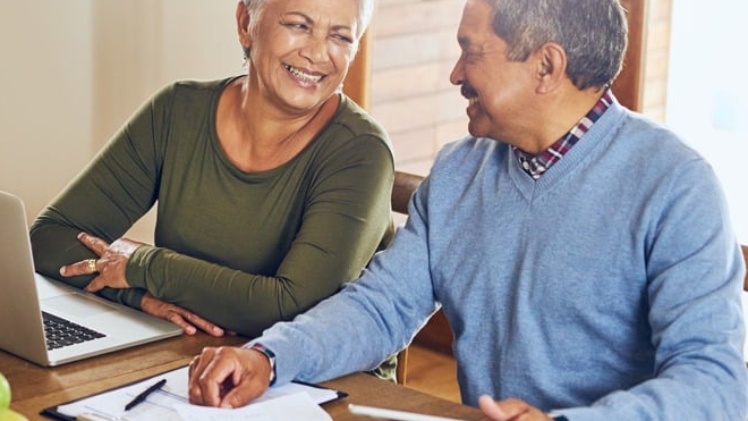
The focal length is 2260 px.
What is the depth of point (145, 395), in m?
2.761
